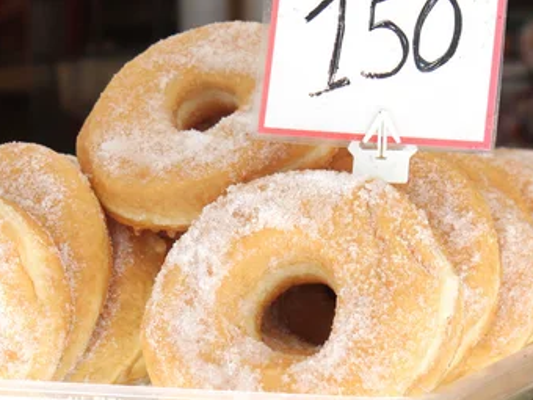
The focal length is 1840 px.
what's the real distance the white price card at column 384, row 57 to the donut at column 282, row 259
It comes to 0.087 metres.
